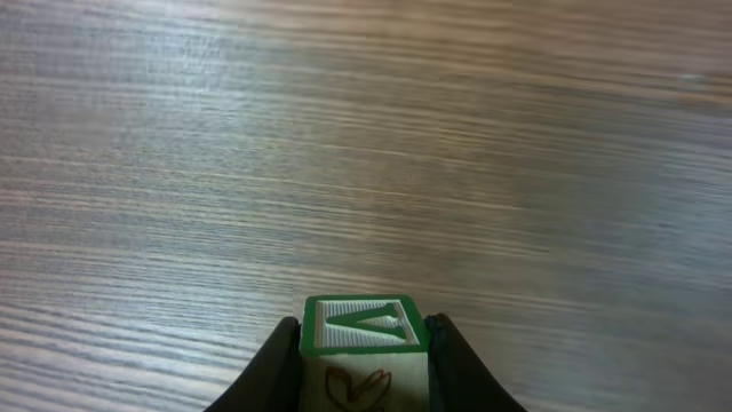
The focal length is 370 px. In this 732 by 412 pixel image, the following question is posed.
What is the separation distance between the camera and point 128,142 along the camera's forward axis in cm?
14.2

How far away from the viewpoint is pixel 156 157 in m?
0.142

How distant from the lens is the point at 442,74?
13.1 cm

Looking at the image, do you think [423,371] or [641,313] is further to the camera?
[641,313]

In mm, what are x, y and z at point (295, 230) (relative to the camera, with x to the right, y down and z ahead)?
(-28, 9, 144)

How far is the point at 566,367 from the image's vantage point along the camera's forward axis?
0.149 meters

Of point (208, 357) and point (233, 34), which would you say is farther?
point (208, 357)

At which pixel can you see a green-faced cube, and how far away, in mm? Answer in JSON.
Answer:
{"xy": [364, 325], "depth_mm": 87}

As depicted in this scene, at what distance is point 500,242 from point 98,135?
0.160 meters

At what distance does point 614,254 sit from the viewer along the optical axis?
0.455 ft

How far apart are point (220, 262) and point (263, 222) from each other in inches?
0.99

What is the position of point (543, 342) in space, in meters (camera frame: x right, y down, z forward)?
(0.071, 0.054, 0.148)

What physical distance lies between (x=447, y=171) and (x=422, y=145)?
1.3cm

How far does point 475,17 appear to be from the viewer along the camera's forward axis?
0.417 feet

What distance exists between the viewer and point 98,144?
0.469ft

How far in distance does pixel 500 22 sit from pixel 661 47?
0.058 meters

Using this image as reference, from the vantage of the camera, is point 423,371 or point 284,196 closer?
point 423,371

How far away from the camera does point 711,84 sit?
129mm
